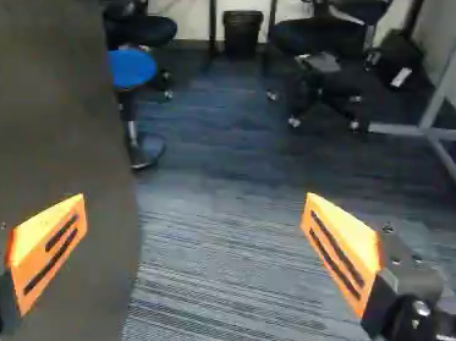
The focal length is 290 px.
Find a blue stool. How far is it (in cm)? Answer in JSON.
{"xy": [132, 65], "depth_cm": 133.6}
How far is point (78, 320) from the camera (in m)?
0.62
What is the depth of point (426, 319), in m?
0.10
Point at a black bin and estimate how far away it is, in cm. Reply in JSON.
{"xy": [241, 22], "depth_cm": 266.5}
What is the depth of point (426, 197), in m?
1.35
